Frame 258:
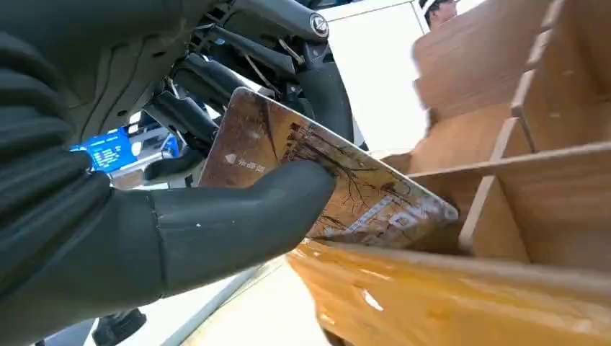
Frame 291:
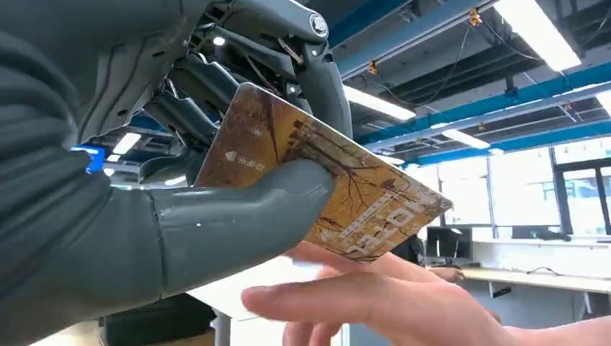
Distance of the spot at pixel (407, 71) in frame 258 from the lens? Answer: roughly 47.5 centimeters
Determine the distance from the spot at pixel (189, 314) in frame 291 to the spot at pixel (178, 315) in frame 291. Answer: roughly 2.4 centimeters
